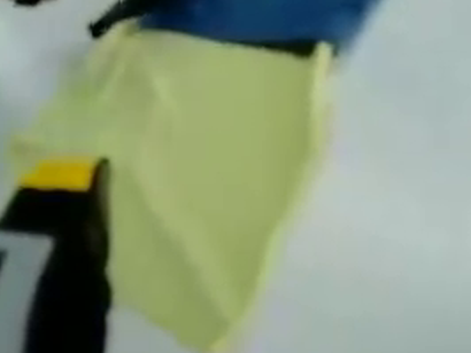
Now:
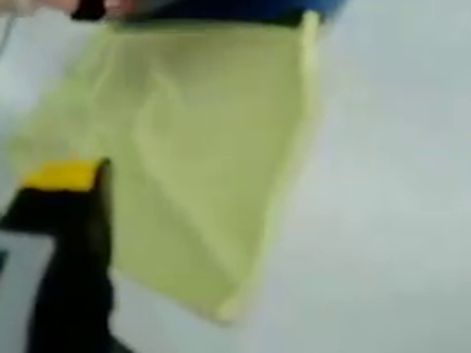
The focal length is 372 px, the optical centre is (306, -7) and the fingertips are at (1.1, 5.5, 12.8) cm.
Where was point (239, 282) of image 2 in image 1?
[234, 320]
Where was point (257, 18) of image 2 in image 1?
[269, 41]
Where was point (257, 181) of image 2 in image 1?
[259, 217]
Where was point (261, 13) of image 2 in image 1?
[273, 35]
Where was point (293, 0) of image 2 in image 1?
[306, 26]
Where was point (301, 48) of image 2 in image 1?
[312, 78]
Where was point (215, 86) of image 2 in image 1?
[220, 108]
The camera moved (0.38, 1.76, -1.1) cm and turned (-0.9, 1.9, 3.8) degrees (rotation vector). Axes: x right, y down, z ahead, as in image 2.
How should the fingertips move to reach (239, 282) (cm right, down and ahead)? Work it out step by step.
In image 1: (234, 320)
Lens distortion: too large to triangulate
Estimated depth ≈ 15.0 cm
Right of the camera ≈ -3.5 cm
Down from the camera ≈ 15.2 cm
Offset = (right, down, depth) − fingertips = (-3.5, 15.2, 15.0) − (1.1, 5.5, 12.8) = (-4.6, 9.7, 2.2) cm
Between the fingers? no
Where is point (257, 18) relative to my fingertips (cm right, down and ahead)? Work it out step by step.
In image 1: (269, 41)
Lens distortion: small
With the camera's turn undone = (269, 41) rotated by (0.9, -1.9, -3.8) degrees = (260, 38)
Parallax in y = 38 − 18 = 20 px
Pixels from centre = 38 − (-7) = 45 px
Depth = (focal length × move down − pixels from centre × move ahead) / parallax = (372 × 1.76 − 45 × (-1.1)) / 20 = (654.72 − (-49.5)) / 20 = 704.22 / 20 = 35.2 cm
Right of the camera = (x − centre x) × depth / focal length = (257 − 306) × 35.2 / 372 = -4.6 cm
Down from the camera = (y − centre y) × depth / focal length = (18 − (-7)) × 35.2 / 372 = 2.4 cm
Offset = (right, down, depth) − fingertips = (-4.6, 2.4, 35.2) − (1.1, 5.5, 12.8) = (-5.7, -3.1, 22.4) cm
Between the fingers? no
